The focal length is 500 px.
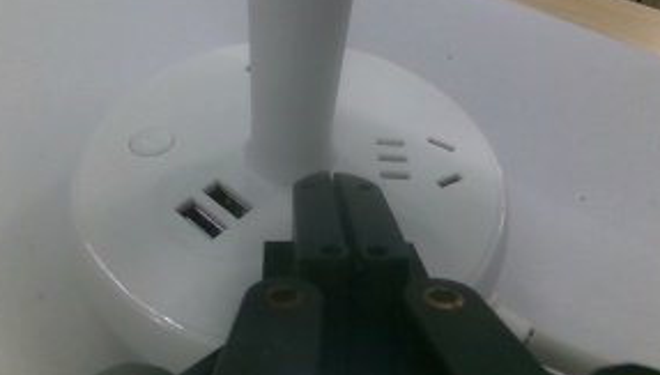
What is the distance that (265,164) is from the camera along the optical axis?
0.122 m

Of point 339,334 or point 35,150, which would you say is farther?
point 35,150

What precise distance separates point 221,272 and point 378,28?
0.170m

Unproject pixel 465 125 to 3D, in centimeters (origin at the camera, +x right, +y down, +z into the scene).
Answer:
(3.9, -1.8, 14.9)

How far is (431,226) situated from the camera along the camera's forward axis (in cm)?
12.0

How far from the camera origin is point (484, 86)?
0.706ft

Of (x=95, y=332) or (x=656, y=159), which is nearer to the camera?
(x=95, y=332)

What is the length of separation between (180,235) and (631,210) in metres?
0.148

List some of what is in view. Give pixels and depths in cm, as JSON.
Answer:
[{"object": "stem", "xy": [295, 40], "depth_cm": 8.2}]

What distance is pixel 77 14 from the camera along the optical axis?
0.226 meters

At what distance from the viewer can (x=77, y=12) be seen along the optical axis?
0.745 feet

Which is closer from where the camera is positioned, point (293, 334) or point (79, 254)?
point (293, 334)

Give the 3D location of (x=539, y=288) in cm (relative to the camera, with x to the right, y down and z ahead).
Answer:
(6.0, 2.9, 14.9)

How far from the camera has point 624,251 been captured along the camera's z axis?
162mm

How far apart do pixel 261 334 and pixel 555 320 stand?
108 mm

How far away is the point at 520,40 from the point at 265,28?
0.194 meters

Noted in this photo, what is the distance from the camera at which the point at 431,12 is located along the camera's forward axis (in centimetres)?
25.4

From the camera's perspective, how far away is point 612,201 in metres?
0.177
